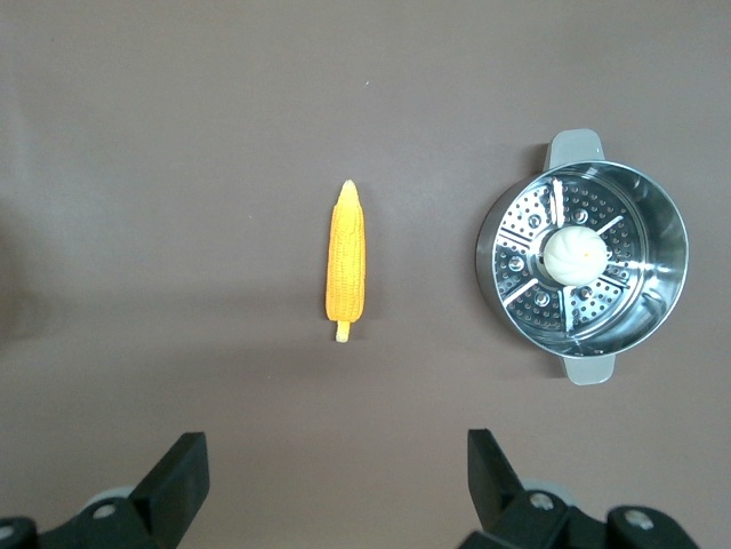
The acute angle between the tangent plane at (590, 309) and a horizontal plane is 2°.
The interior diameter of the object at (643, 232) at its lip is 22.9 cm.
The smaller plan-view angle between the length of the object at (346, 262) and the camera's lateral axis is 90°.
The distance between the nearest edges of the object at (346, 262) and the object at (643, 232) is 14.3 cm.
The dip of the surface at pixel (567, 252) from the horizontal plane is 20°.
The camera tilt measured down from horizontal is 85°.
